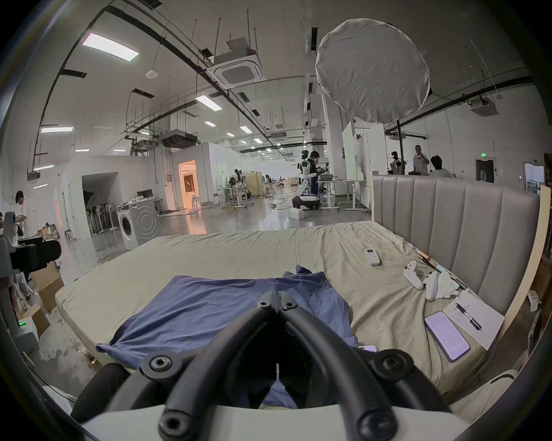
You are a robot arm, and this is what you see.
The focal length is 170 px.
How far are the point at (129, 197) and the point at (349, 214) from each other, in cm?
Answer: Straight line: 800 centimeters.
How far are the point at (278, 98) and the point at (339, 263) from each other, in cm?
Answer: Straight line: 821 centimeters.
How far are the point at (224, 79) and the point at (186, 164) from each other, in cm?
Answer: Straight line: 534 centimeters.
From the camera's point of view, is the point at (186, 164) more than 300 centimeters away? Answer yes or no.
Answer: Yes.
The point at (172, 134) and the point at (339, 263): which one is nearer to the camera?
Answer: That would be the point at (339, 263).
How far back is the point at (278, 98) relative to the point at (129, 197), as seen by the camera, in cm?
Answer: The gap is 118 centimeters.
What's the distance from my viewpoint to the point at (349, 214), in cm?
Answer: I'd say 344 centimeters.
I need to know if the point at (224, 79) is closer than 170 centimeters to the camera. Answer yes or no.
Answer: No.
